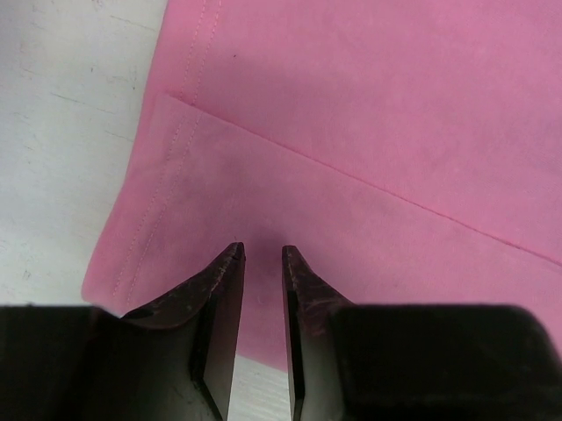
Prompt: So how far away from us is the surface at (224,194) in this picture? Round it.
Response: ~16 cm

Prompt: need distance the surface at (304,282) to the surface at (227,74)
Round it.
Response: ~10 cm

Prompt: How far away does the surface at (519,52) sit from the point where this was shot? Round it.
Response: ~13 cm

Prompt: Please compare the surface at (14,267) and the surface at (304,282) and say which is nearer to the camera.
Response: The surface at (304,282)

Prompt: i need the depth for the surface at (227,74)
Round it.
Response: ~15 cm

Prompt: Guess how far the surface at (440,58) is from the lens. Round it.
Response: ~13 cm

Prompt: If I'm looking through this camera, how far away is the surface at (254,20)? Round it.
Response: ~14 cm

